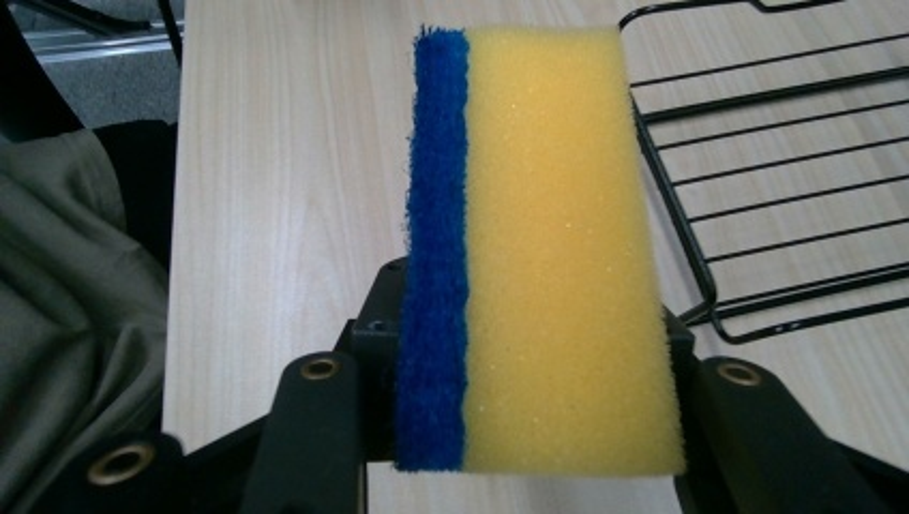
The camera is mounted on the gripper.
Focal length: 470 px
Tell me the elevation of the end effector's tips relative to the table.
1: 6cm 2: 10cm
2

